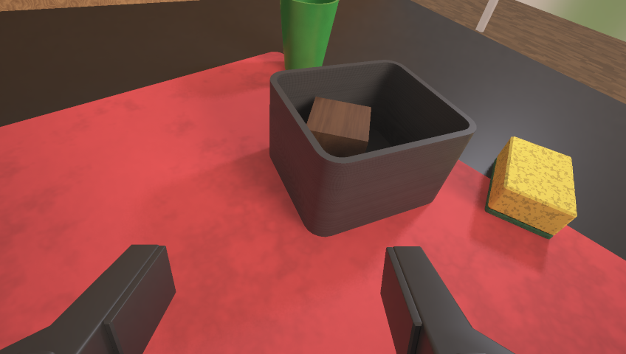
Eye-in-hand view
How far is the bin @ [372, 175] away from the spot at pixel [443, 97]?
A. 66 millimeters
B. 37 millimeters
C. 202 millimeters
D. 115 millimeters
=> D
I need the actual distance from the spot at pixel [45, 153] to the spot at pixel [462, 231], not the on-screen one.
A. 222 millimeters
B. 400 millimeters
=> B
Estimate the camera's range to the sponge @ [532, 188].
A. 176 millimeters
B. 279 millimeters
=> B
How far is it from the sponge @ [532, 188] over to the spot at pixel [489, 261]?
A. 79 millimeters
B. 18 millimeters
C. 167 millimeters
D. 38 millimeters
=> A
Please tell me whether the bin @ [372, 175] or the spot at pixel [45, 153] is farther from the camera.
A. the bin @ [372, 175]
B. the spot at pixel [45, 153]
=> B
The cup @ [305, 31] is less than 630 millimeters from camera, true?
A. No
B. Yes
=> B
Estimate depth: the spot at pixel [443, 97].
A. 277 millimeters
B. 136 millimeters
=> A
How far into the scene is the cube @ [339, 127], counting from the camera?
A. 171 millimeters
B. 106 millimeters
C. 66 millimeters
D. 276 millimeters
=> D
